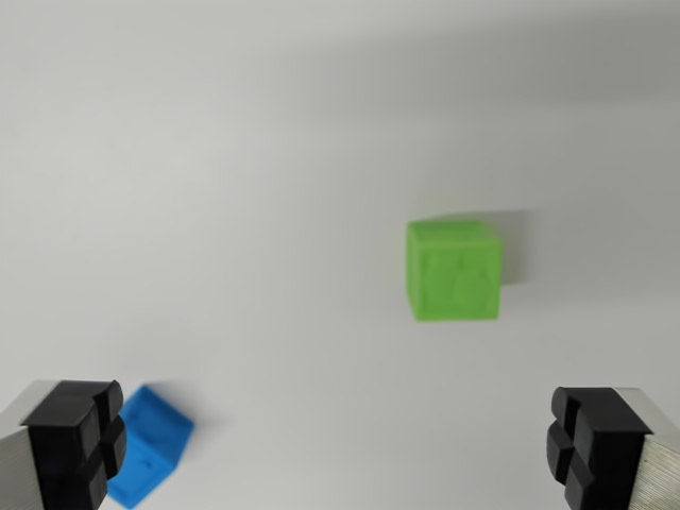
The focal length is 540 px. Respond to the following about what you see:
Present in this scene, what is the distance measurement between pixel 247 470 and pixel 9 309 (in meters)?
0.22

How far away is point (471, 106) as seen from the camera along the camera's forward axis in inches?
14.30

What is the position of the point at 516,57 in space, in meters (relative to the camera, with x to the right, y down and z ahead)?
(0.110, -0.130, 0.354)

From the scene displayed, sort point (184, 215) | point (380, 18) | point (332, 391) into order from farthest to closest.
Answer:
point (332, 391) > point (184, 215) > point (380, 18)

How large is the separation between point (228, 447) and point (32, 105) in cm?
29.2

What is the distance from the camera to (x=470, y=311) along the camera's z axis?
35.1 cm

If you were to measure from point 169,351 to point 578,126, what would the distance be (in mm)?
338

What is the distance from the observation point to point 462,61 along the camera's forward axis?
1.163 feet

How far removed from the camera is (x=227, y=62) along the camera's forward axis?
1.160 feet

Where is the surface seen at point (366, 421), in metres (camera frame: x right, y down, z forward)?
(0.014, 0.133, 0.435)

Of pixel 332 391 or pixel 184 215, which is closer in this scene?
pixel 184 215

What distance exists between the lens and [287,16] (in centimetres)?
34.6

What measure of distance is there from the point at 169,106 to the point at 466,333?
0.881 ft

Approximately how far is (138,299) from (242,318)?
78 mm

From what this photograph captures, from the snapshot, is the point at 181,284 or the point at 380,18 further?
the point at 181,284

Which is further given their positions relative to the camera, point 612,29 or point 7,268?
point 7,268

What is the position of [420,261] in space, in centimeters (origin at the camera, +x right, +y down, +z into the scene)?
(4.6, 0.3, 34.3)

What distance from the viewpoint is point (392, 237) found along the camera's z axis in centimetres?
39.0

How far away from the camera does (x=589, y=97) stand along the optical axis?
36.2 centimetres

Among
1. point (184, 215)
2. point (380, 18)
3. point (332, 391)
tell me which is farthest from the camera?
point (332, 391)

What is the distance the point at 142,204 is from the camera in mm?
381

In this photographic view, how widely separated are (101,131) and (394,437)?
318 millimetres

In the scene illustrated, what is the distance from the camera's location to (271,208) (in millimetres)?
382
